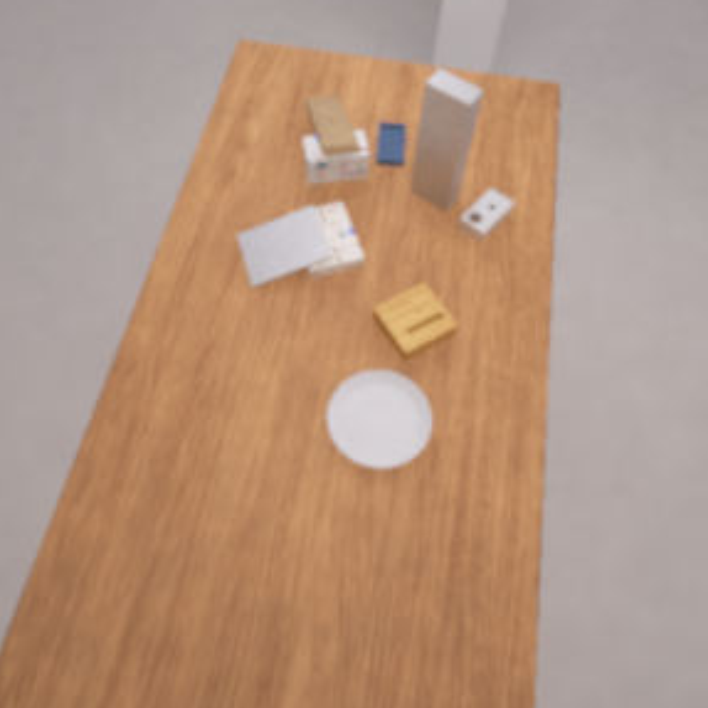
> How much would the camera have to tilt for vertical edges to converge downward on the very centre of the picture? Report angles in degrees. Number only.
28
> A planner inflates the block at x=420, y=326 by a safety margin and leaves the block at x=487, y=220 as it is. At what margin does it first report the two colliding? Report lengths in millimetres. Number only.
130
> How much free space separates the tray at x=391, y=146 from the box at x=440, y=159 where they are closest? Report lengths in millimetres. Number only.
37
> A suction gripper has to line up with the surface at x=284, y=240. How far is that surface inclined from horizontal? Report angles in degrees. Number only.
14
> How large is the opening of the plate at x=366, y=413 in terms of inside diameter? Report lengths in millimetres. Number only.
133
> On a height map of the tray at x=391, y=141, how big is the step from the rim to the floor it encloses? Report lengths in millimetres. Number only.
8
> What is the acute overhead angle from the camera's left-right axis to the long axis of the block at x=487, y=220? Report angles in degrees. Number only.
49
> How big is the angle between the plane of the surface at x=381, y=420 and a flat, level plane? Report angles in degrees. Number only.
0
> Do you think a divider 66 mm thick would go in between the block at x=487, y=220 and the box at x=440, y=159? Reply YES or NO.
NO
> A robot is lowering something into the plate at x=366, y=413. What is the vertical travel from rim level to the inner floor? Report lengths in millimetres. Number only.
10
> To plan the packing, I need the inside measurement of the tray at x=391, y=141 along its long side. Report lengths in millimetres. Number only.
76
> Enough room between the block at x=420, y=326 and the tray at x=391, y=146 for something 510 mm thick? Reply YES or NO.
NO
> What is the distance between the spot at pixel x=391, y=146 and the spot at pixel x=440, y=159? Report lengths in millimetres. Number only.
166
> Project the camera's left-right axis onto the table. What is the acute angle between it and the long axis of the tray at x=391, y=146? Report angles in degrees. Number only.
86
